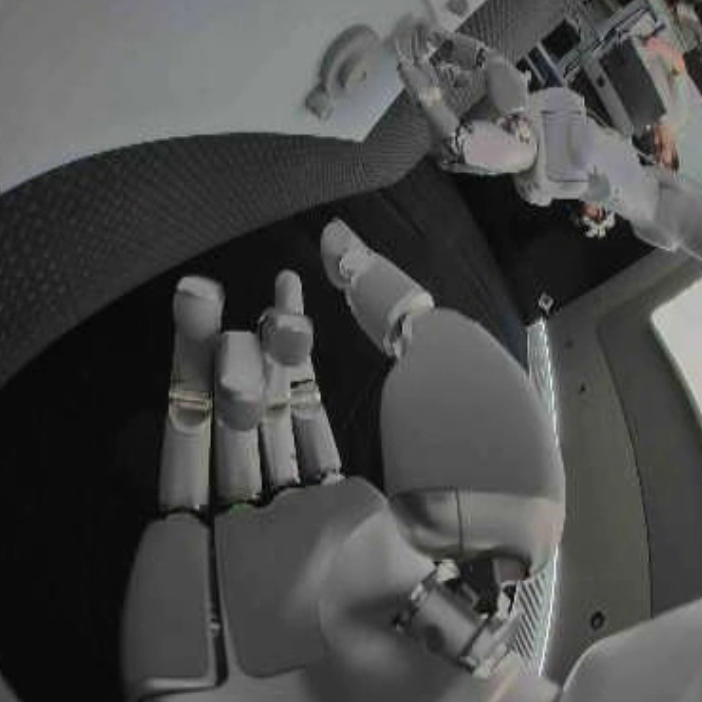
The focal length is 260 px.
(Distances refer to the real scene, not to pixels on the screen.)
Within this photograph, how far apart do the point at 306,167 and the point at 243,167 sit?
11.4 cm

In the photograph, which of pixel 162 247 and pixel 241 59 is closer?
pixel 241 59

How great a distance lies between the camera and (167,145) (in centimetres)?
12.2

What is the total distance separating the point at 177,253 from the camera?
0.226 metres

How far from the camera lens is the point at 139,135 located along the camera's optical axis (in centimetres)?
9.5

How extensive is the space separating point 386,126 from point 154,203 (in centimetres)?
35.8

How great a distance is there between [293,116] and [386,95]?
0.152 meters

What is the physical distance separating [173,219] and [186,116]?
0.314ft

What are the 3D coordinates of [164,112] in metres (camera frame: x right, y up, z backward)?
(-0.108, 0.109, -0.097)

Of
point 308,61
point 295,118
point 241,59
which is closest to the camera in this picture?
point 241,59

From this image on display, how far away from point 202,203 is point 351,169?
0.989 ft

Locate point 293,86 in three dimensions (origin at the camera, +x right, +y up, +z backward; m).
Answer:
(-0.046, 0.170, -0.158)

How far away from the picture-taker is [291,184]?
30.7 cm

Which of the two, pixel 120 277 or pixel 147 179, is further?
pixel 120 277

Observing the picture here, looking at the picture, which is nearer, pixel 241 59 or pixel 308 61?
pixel 241 59

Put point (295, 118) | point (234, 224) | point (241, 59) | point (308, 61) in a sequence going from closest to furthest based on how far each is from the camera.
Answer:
point (241, 59) → point (308, 61) → point (295, 118) → point (234, 224)

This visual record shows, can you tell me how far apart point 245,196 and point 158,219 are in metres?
0.106

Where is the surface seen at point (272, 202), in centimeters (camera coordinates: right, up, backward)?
(-10.4, 15.8, -30.5)

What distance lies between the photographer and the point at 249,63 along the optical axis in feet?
0.370

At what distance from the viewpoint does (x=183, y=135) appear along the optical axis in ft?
0.400

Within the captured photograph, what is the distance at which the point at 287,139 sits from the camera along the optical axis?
0.722ft

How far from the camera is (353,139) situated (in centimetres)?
31.6

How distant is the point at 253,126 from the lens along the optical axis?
16.6 centimetres
